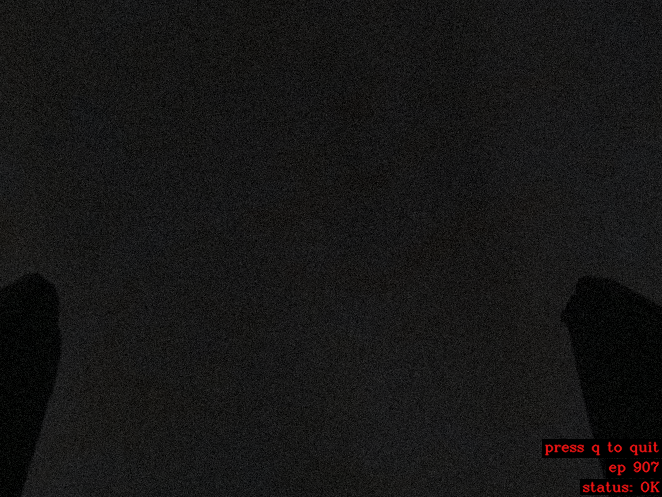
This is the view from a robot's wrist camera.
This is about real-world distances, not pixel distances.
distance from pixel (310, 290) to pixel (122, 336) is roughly 71 millimetres
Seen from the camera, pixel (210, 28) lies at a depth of 296 millimetres.
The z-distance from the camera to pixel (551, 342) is 292 millimetres.
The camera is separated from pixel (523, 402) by 296 millimetres.
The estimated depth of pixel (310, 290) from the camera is 303 millimetres.
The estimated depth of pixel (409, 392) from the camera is 302 millimetres.
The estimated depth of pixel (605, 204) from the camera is 282 millimetres.
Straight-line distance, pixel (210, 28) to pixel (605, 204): 147 millimetres.
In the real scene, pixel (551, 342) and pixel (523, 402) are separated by 23 millimetres, point to point.
